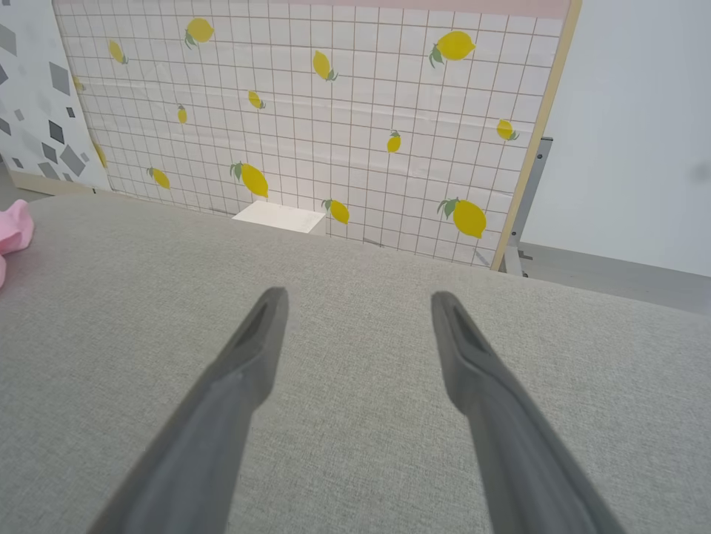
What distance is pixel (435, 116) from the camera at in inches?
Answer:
30.9 inches.
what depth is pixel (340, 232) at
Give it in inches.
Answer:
39.3 inches.
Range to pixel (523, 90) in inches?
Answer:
28.0 inches.
